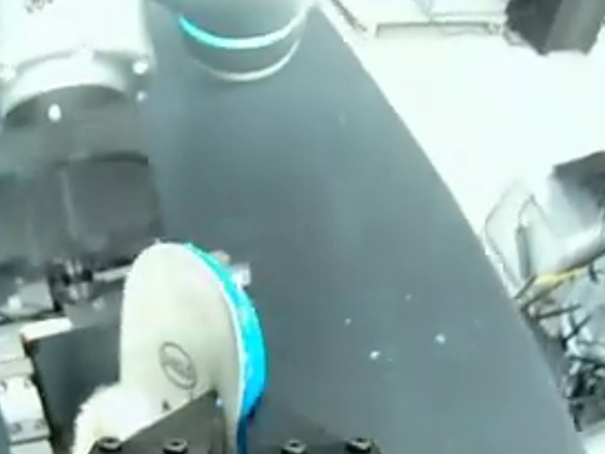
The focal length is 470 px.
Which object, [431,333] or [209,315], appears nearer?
[209,315]

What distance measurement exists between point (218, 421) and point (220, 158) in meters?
0.262

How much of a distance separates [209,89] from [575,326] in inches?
38.88

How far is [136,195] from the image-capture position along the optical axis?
0.185 m

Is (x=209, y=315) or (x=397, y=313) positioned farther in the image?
(x=397, y=313)

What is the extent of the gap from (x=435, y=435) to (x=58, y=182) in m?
0.233

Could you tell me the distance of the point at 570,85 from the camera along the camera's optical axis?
181.7 cm

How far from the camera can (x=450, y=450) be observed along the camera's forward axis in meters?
0.237

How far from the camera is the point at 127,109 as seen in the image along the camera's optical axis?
19.1 cm

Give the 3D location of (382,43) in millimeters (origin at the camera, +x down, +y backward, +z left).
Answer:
(-729, -1759, -336)

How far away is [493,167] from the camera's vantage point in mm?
1425

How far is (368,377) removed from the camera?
0.258 metres

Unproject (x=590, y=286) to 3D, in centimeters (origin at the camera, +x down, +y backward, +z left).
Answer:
(12.0, -84.5, -61.1)

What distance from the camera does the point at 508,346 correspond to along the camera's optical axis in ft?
0.912

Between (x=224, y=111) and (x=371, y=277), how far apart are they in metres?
0.181

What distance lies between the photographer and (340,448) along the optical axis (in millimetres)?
87

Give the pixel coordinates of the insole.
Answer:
(187, 355)

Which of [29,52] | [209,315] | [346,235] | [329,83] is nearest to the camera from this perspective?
[209,315]
